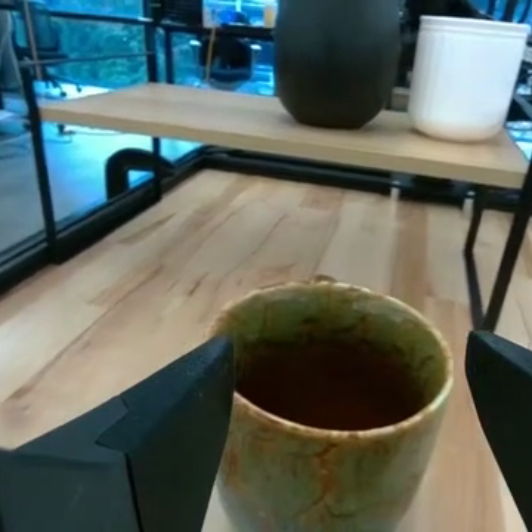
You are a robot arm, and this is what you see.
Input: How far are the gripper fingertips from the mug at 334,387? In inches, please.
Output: Around 5.7 inches to the mug at 334,387.
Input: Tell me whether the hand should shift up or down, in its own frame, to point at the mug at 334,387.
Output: The gripper should go down.
